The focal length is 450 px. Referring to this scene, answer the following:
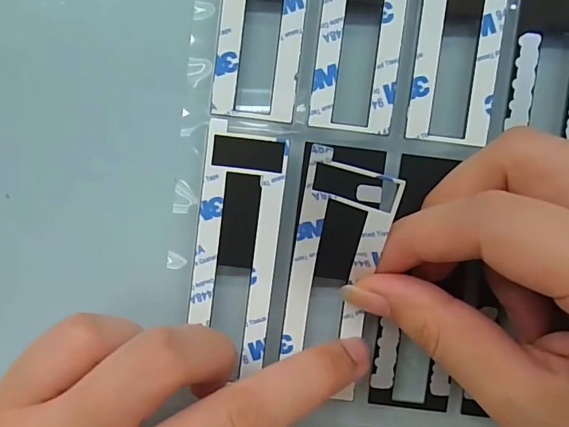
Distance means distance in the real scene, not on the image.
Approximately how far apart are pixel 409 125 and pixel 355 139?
0.019 meters

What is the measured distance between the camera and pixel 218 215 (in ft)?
0.501

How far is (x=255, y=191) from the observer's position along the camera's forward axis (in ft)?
0.499

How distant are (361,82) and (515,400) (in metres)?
0.104

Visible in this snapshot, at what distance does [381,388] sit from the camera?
15.7 cm

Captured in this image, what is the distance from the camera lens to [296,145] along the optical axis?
0.151 m

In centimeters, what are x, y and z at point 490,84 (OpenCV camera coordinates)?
(6.9, -4.3, 15.0)

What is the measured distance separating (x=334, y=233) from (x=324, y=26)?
0.225ft

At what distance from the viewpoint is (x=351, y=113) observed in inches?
5.94

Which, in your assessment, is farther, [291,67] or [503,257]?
[291,67]

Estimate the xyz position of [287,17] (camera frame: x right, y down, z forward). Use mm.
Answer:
(1, -65, 148)

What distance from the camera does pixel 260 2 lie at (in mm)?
160

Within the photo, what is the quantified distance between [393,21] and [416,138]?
0.039m

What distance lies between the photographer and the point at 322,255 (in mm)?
149

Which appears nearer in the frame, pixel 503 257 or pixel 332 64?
pixel 503 257

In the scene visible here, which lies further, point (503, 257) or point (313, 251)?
point (313, 251)

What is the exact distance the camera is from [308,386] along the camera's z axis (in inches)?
4.99

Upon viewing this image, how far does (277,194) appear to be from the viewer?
15.3cm

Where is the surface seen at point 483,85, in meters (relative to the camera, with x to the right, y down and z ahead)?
(0.067, -0.043, 0.150)

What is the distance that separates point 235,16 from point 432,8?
0.065 m

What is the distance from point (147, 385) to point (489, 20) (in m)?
0.151
